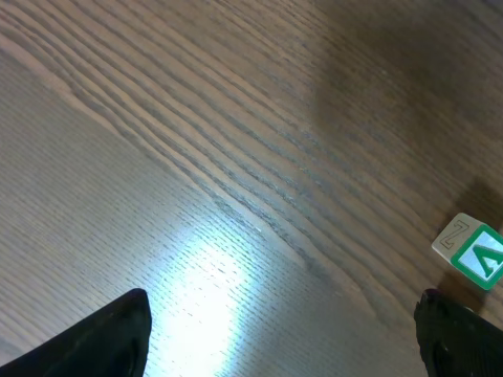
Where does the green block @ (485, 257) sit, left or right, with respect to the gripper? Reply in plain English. To reach the green block @ (485, 257), the hand has to go right.
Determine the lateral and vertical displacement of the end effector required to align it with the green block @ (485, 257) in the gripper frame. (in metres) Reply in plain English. To line the gripper up with the green block @ (485, 257) in its own frame, it should move 0.120 m right and 0.050 m down.
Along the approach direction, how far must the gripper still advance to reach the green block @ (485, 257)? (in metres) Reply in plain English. The along-axis distance from the fingertips to the green block @ (485, 257) works out to 0.089 m.
